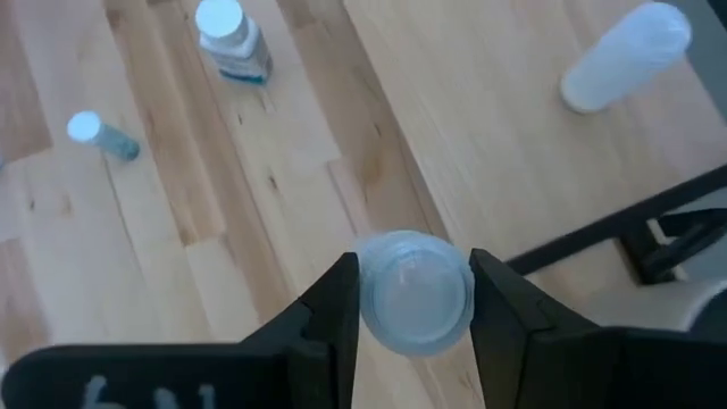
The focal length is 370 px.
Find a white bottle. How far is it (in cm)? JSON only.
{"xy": [231, 35], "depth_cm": 30.4}
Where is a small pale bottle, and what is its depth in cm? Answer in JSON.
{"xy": [86, 130], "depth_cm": 30.5}
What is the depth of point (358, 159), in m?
0.373
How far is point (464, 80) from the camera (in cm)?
23.2
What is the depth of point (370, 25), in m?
0.237
